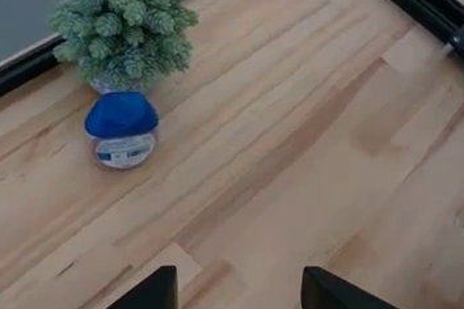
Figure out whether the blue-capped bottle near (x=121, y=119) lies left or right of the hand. Pretty sure it's left.
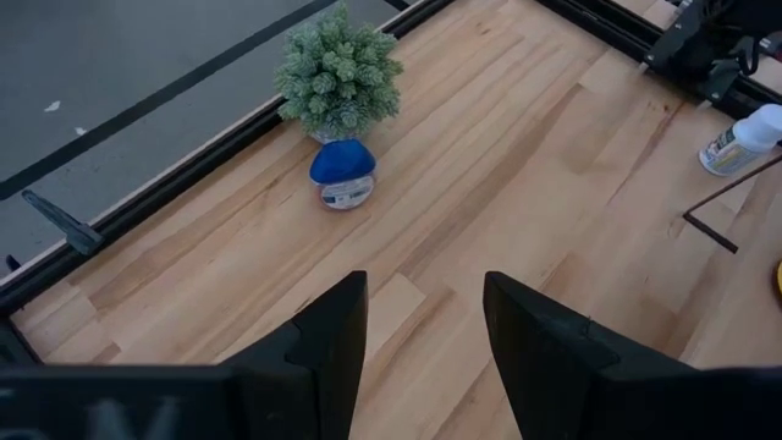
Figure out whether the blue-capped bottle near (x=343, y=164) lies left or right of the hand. Pretty sure it's left.
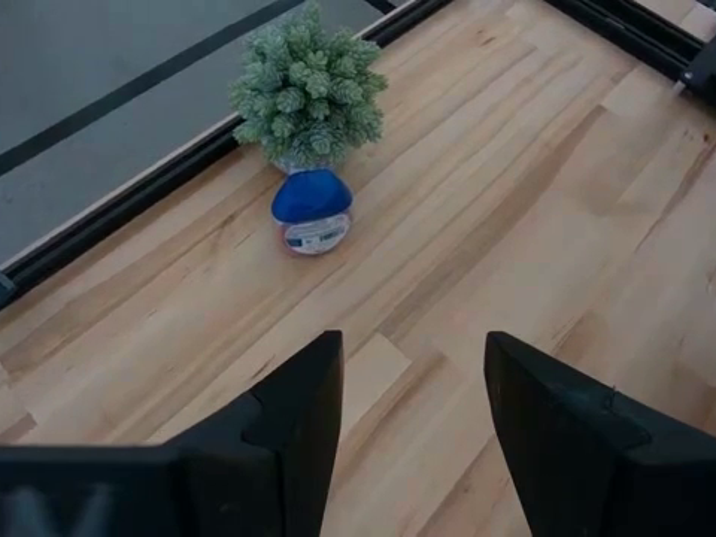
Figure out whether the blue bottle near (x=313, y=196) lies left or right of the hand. Pretty sure it's left.
